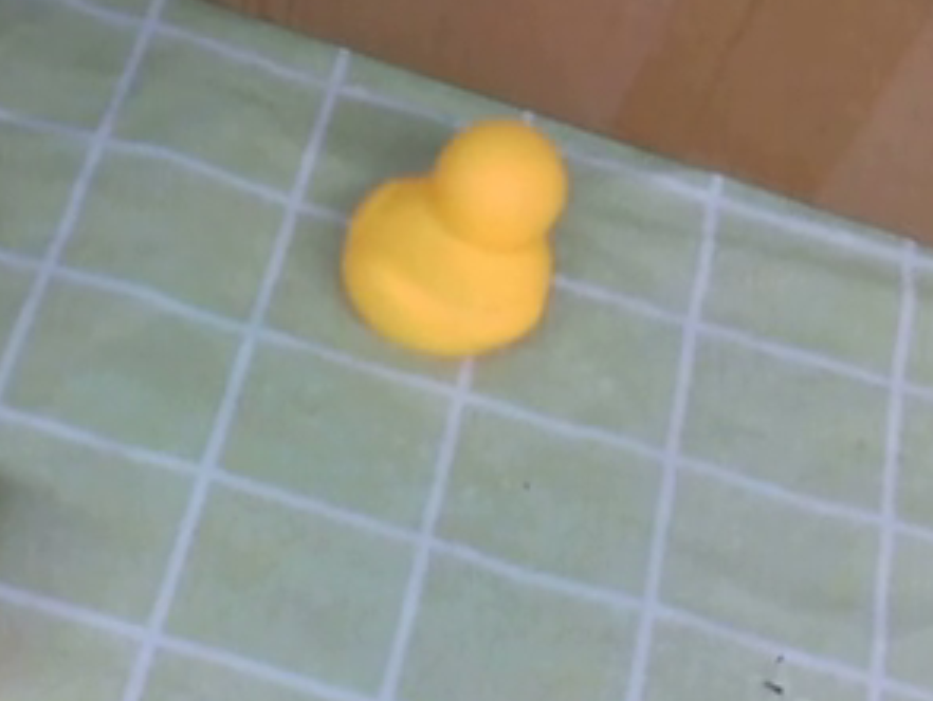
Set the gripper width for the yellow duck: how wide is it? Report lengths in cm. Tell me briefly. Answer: About 4.4 centimeters across.
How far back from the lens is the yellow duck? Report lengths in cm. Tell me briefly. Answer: 41.5 centimeters, roughly.
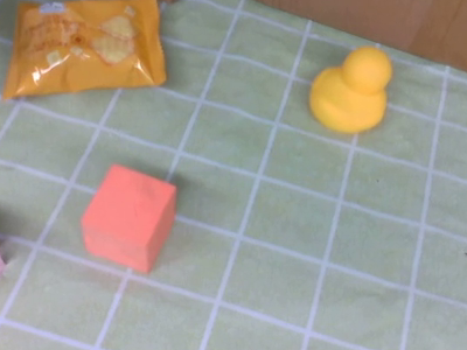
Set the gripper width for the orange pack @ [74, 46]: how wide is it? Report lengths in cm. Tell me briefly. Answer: About 5.6 centimeters across.
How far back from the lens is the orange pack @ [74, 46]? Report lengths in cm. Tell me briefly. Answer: 40.4 centimeters, roughly.
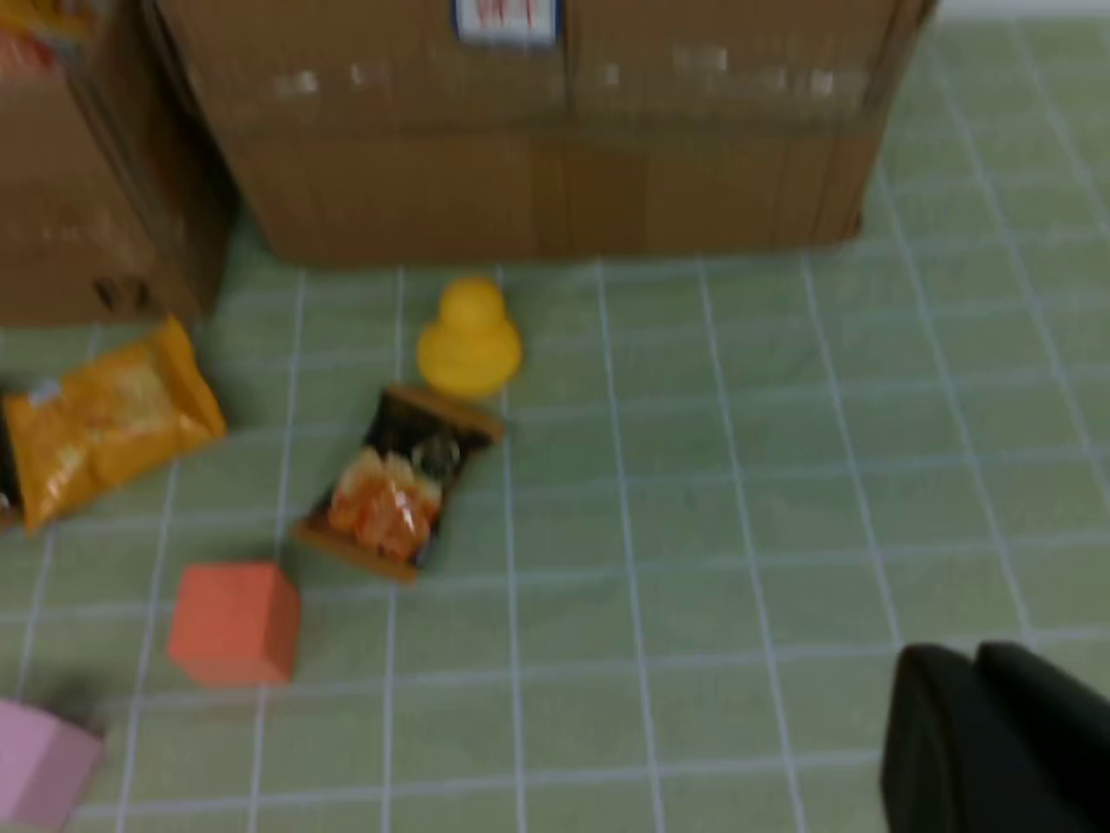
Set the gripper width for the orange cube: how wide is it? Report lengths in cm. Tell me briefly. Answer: About 4.5 centimeters across.
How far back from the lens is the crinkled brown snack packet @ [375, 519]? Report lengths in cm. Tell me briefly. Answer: 42.0 centimeters, roughly.
